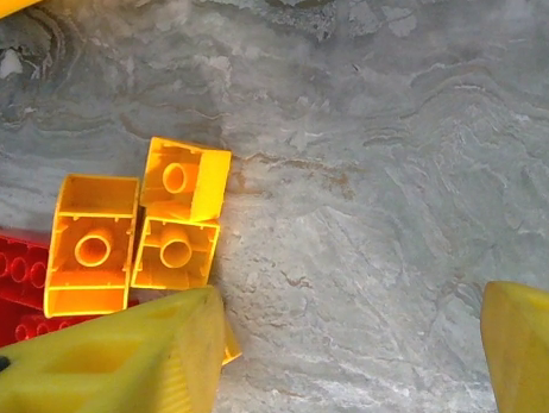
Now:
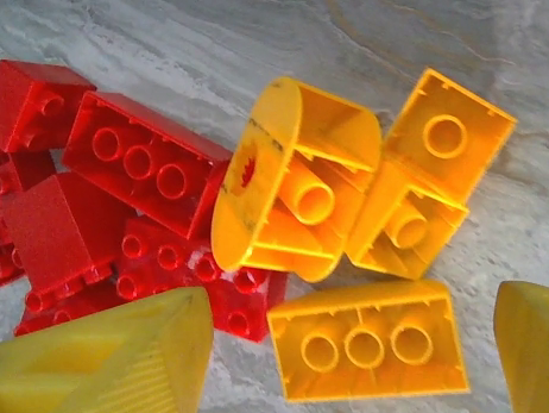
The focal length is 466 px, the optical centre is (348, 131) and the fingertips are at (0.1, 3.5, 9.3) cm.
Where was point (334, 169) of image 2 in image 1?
[102, 223]
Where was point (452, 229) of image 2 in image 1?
[212, 243]
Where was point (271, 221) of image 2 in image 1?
[59, 270]
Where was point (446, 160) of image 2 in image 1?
[180, 193]
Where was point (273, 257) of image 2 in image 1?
[71, 297]
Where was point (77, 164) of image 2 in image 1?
out of view
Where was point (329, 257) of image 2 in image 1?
[120, 287]
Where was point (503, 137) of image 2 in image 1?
[205, 164]
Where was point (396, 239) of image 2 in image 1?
[166, 261]
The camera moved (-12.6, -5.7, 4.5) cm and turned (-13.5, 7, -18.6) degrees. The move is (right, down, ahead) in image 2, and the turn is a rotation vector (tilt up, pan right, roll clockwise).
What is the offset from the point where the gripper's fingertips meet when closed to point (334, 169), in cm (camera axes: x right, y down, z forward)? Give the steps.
Match in image 1: (102, 223)
Lens distortion: small
With the camera's turn undone = (102, 223) rotated by (13.5, -7, 18.6) degrees = (24, 17)
Shift in x = 24 - 334 = -310 px
Pixels from centre = 24 - 348 = -324 px
Depth = (focal length · move right - pixels from centre · move ahead) / shift = (466 · (-12.6) - (-324) · 4.5) / (-310) = (-5871.6 - (-1458)) / (-310) = -4413.6 / (-310) = 14.2 cm
Right of the camera = (x - centre x) · depth / focal length = (334 - 348) · 14.2 / 466 = -0.4 cm
Down from the camera = (y - centre y) · depth / focal length = (169 - 131) · 14.2 / 466 = 1.2 cm
From the fingertips = (right, down, depth) - fingertips = (-0.4, 1.2, 14.2) - (0.1, 3.5, 9.3) = (-0.5, -2.3, 4.9) cm
Between the fingers? no
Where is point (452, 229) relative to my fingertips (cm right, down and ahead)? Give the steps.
Match in image 1: (212, 243)
Lens distortion: small
With the camera's turn undone = (212, 243) rotated by (13.5, -7, 18.6) degrees = (139, 76)
Shift in x = 139 - 452 = -313 px
Pixels from centre = 139 - 348 = -209 px
Depth = (focal length · move right - pixels from centre · move ahead) / shift = (466 · (-12.6) - (-209) · 4.5) / (-313) = (-5871.6 - (-940.5)) / (-313) = -4931.1 / (-313) = 15.8 cm
Right of the camera = (x - centre x) · depth / focal length = (452 - 348) · 15.8 / 466 = 3.5 cm
Down from the camera = (y - centre y) · depth / focal length = (229 - 131) · 15.8 / 466 = 3.3 cm
From the fingertips = (right, down, depth) - fingertips = (3.5, 3.3, 15.8) - (0.1, 3.5, 9.3) = (3.4, -0.2, 6.5) cm
Between the fingers? no
